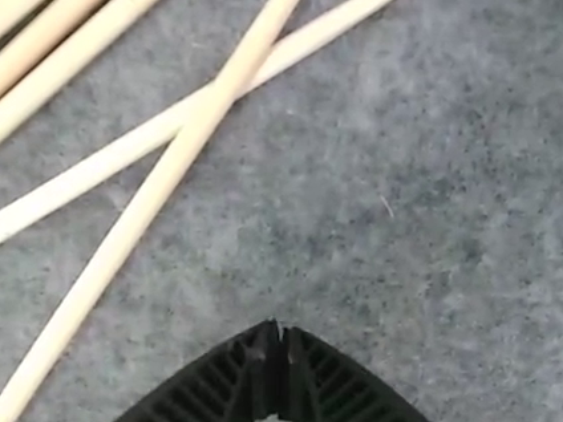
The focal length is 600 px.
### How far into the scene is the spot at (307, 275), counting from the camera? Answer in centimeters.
It's about 14.8 centimeters away.

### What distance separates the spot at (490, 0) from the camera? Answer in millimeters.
Around 146 millimeters.

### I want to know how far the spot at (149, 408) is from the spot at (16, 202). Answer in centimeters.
Around 6.4 centimeters.

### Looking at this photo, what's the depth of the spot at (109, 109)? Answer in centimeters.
Somewhere near 14.1 centimeters.

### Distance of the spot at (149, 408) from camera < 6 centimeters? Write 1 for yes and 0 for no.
0

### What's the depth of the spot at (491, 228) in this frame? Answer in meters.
About 0.150 meters.

